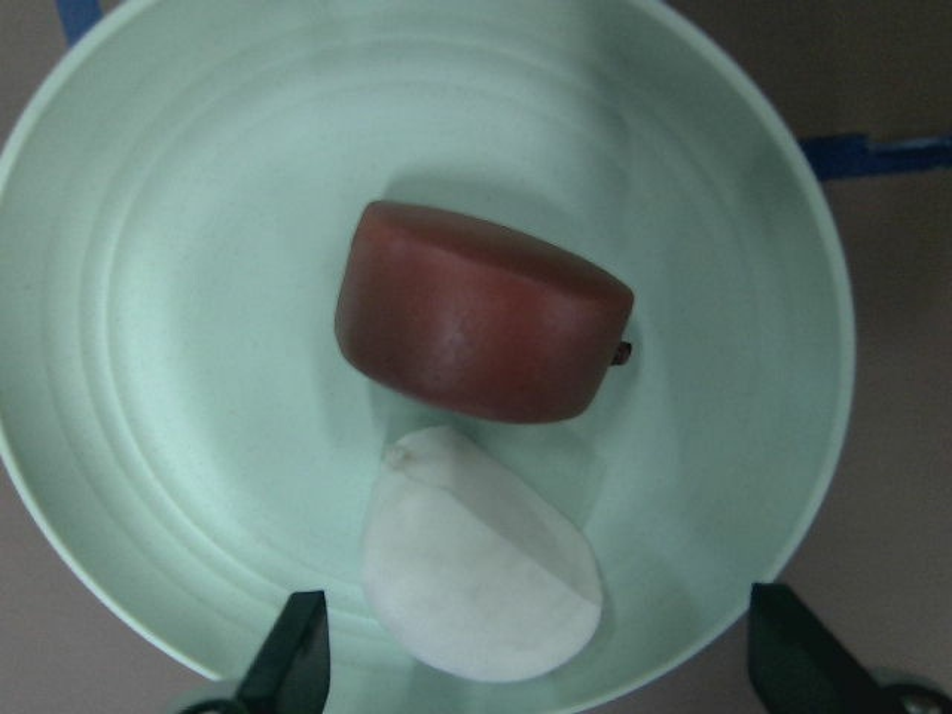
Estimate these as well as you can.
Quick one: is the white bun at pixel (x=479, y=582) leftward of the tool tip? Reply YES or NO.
YES.

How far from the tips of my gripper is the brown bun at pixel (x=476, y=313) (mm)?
Estimated at 74 mm.

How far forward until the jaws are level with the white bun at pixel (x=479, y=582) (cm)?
It's 0.5 cm.

